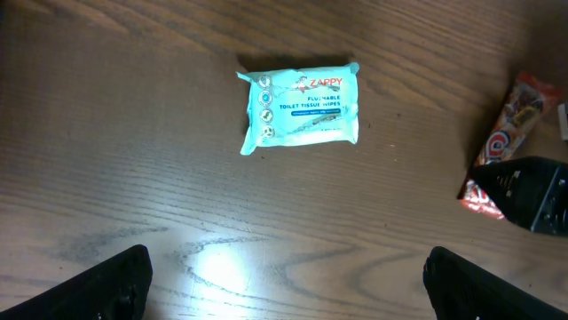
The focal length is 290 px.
| fingers to the blue wipes pack forward along the tool axis | 19.8cm |
| sideways alignment to the blue wipes pack | Right by 1.4cm |
